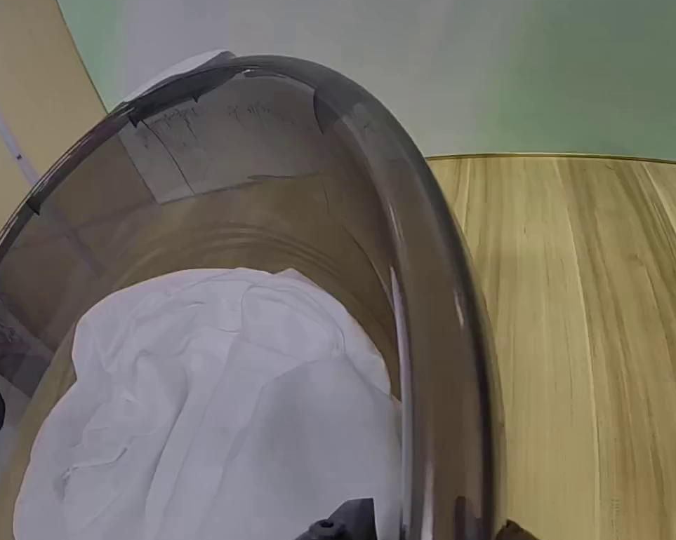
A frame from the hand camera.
Compute the depth of pixel (488, 503) in camera coordinates.
a) 9.2 centimetres
b) 6.3 centimetres

b

Compute the depth of pixel (532, 425) in camera coordinates.
a) 43.7 centimetres
b) 27.5 centimetres

b

Compute the depth of pixel (500, 41) in camera coordinates.
a) 12.9 centimetres
b) 45.7 centimetres
c) 24.2 centimetres

b

Compute the depth of pixel (619, 41) in camera coordinates.
a) 62.4 centimetres
b) 39.0 centimetres

b

Compute the depth of pixel (518, 379) in camera coordinates.
a) 15.1 centimetres
b) 21.6 centimetres
c) 30.8 centimetres
d) 43.8 centimetres

c

Compute the depth of pixel (449, 514) in camera coordinates.
a) 6.3 centimetres
b) 13.1 centimetres
c) 27.4 centimetres
d) 57.2 centimetres

a

